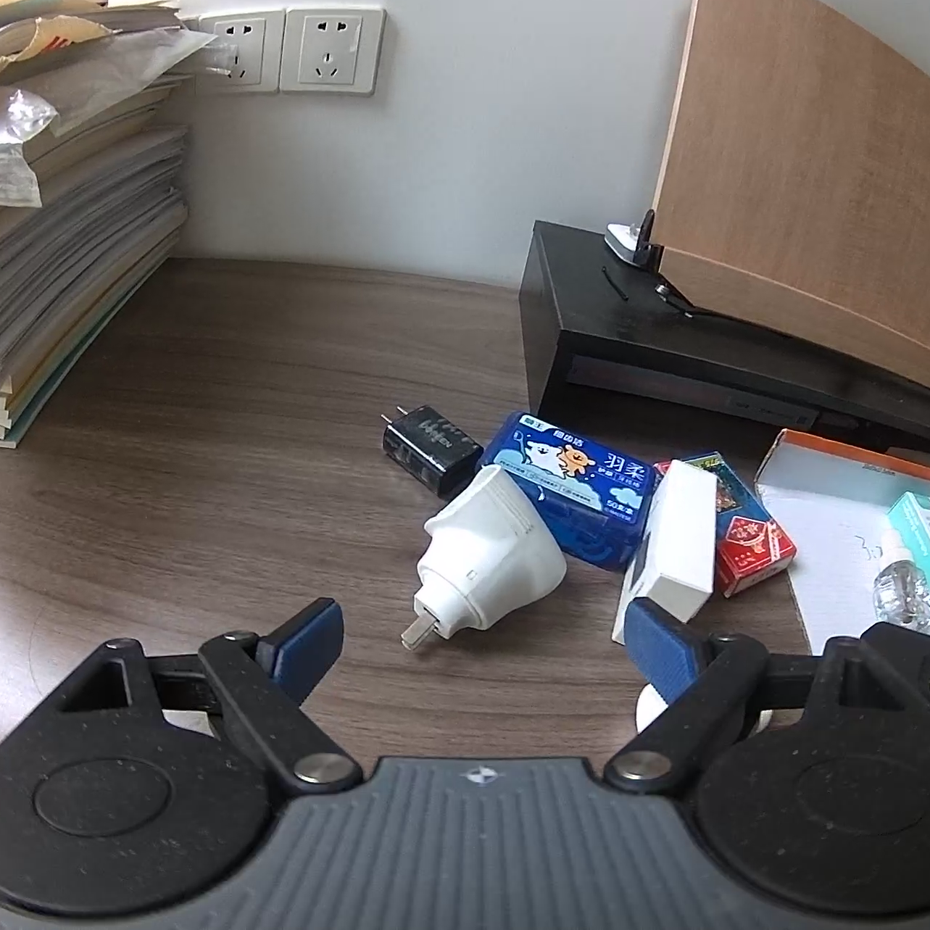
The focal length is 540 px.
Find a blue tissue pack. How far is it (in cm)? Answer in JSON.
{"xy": [575, 487], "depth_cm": 26.6}
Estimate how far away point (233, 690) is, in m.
0.077
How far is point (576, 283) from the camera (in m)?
0.335
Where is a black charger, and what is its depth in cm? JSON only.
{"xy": [427, 443], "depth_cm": 28.6}
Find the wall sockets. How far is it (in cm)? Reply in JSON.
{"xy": [328, 53], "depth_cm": 32.6}
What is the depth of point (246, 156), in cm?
39.0
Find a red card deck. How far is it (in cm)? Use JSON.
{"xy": [752, 538], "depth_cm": 28.4}
